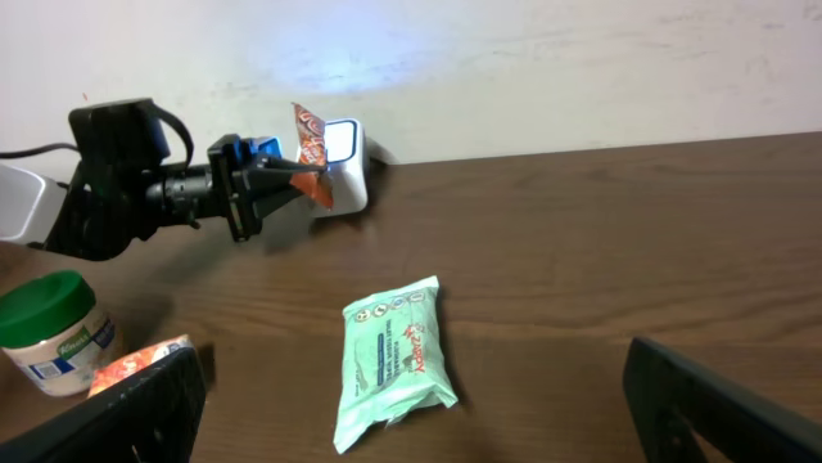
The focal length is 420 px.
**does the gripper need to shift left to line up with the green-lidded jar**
Yep

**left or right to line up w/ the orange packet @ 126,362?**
Looks like left.

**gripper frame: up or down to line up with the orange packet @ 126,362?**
The gripper should go down.

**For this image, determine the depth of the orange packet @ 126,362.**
About 318 millimeters from the camera.

